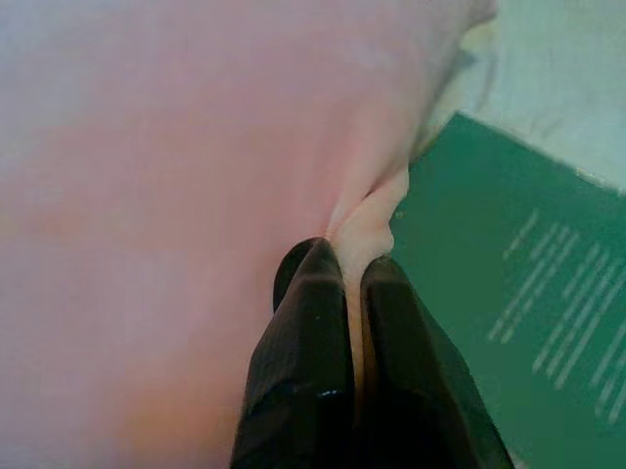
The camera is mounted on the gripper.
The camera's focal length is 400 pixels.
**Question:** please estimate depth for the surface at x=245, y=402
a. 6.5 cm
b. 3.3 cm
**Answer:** a.

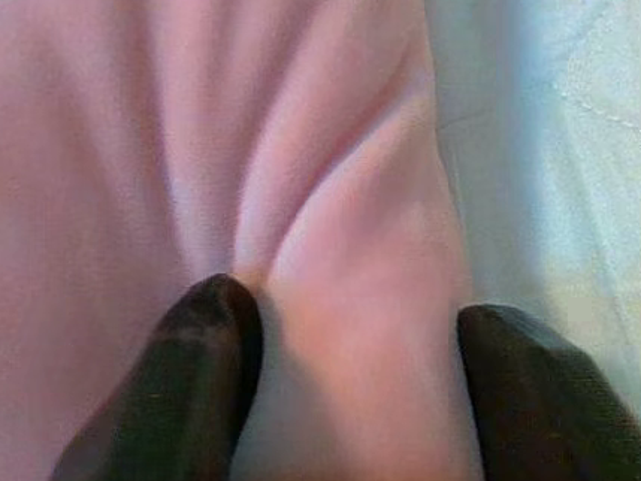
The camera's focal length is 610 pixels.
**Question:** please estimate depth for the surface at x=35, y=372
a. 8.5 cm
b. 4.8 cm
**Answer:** a.

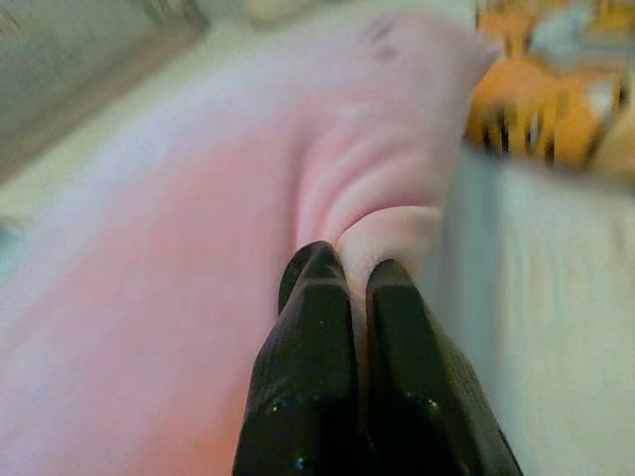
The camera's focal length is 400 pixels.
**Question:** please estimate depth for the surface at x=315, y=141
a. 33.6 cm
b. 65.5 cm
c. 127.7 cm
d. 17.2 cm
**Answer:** d.

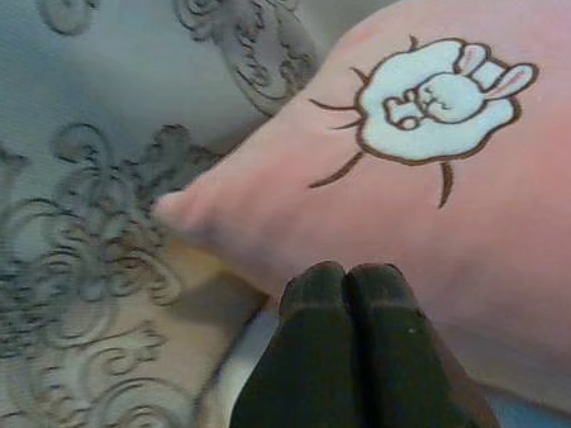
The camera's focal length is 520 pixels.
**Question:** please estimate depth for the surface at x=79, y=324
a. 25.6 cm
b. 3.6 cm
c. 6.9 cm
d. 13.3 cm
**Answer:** a.

